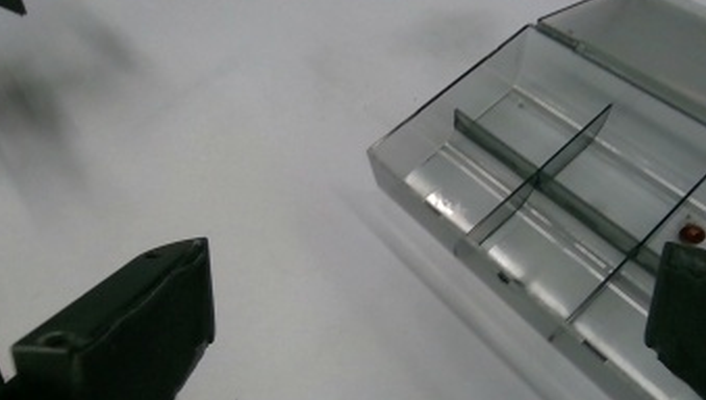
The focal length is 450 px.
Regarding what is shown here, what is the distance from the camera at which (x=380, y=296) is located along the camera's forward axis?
0.235 metres

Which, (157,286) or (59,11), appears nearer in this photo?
(157,286)

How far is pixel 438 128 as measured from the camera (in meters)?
0.256

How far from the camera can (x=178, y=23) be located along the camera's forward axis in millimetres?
391

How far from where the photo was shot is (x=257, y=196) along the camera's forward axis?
0.284 meters

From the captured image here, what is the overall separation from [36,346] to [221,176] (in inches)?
9.79

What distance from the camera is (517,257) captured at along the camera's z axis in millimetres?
230

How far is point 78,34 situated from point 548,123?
0.395 meters

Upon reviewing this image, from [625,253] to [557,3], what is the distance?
19.2cm

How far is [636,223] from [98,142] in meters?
0.351

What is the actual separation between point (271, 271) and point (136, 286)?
188 mm

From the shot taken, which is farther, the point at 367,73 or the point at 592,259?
the point at 367,73

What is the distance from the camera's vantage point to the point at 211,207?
0.944ft

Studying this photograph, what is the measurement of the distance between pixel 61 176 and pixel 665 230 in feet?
1.241

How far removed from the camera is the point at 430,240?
24.5 centimetres

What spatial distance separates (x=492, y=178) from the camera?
254 millimetres

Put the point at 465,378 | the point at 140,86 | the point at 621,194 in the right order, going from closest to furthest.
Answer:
1. the point at 465,378
2. the point at 621,194
3. the point at 140,86

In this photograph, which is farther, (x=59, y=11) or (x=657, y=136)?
(x=59, y=11)

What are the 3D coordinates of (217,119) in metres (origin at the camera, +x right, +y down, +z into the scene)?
(-0.094, -0.056, 0.325)

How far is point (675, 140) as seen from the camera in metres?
0.218

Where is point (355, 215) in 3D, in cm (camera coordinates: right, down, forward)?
(0.2, 0.9, 26.2)

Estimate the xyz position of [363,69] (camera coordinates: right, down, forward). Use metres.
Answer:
(0.008, -0.091, 0.320)

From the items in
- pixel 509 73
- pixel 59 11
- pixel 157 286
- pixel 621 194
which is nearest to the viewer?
pixel 157 286
